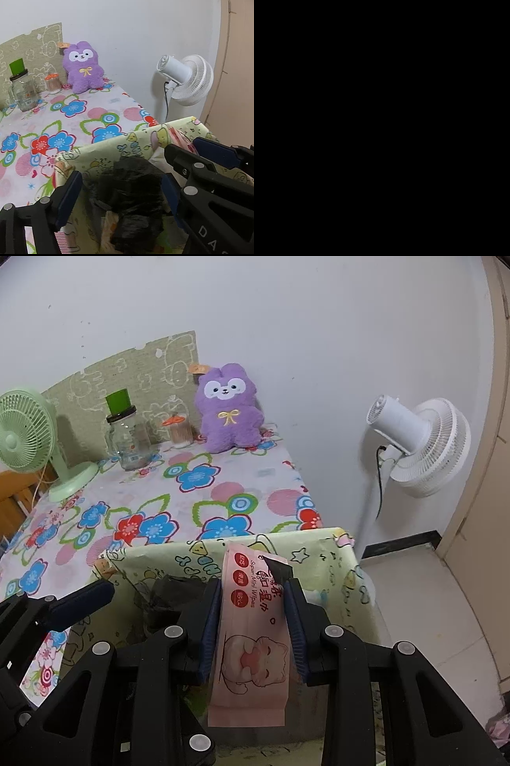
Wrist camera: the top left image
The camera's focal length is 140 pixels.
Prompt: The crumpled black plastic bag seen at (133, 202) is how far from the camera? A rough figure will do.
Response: approximately 12 centimetres

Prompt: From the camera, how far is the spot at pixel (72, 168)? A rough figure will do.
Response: approximately 14 centimetres

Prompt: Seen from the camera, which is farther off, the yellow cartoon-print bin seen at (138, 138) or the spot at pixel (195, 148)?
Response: the yellow cartoon-print bin seen at (138, 138)

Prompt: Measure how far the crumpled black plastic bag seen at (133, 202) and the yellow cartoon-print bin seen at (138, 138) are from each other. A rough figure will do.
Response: approximately 7 centimetres

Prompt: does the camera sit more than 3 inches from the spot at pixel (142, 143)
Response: yes

